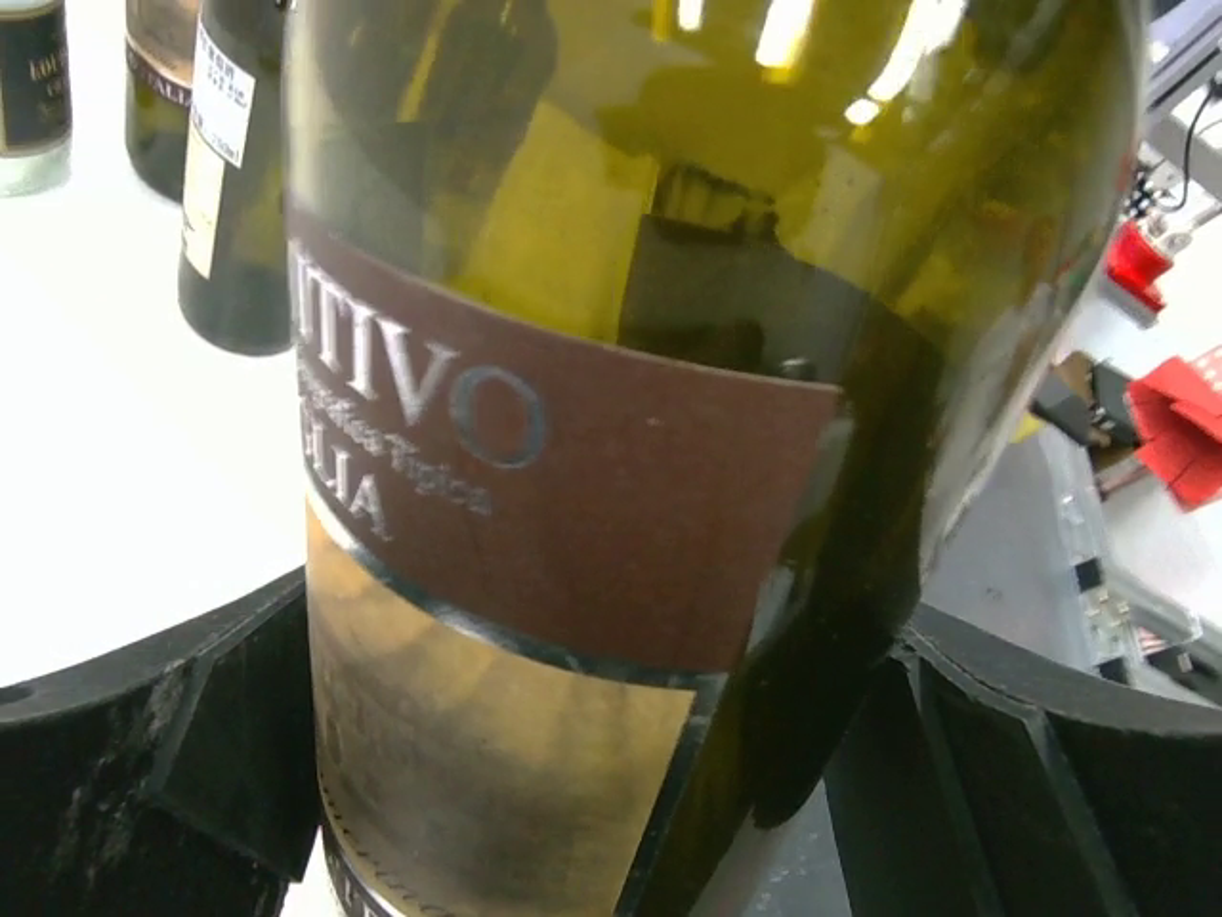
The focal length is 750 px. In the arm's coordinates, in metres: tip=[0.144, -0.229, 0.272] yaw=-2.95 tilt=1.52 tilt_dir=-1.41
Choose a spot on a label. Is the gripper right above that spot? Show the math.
Label: pixel (35, 100)
Spot straight below the gripper: (335, 814)
Gap right in the image ≈ -0.224 m
Gap up in the image ≈ 0.292 m
Image right, in the arm's axes = (cos(yaw), sin(yaw)) = (cos(-2.95), sin(-2.95)) = (-0.982, -0.190)
Image up, in the arm's axes = (-sin(yaw), cos(yaw)) = (0.190, -0.982)
Move = gap right × image right + gap up × image up = -0.224 × (-0.982, -0.190) + 0.292 × (0.190, -0.982) = (0.275, -0.244) m
Target = tip + move = (0.144, -0.229) + (0.275, -0.244) = (0.419, -0.473) m
Distance to move = √(0.275² + (-0.244)²) = 0.368 m
Lined up (within 0.02 m)? 0.368 ≥ 0.02, so no
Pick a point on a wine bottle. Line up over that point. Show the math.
Wine bottle: pixel (155, 113)
Spot straight below the gripper: (335, 814)
Gap right in the image ≈ -0.181 m
Gap up in the image ≈ 0.325 m
Image right, in the arm's axes = (cos(yaw), sin(yaw)) = (cos(-2.95), sin(-2.95)) = (-0.982, -0.190)
Image up, in the arm's axes = (-sin(yaw), cos(yaw)) = (0.190, -0.982)
Move = gap right × image right + gap up × image up = -0.181 × (-0.982, -0.190) + 0.325 × (0.190, -0.982) = (0.239, -0.285) m
Target = tip + move = (0.144, -0.229) + (0.239, -0.285) = (0.383, -0.514) m
Distance to move = √(0.239² + (-0.285)²) = 0.372 m
Lined up before moving (within 0.02 m)? 0.372 ≥ 0.02, so no
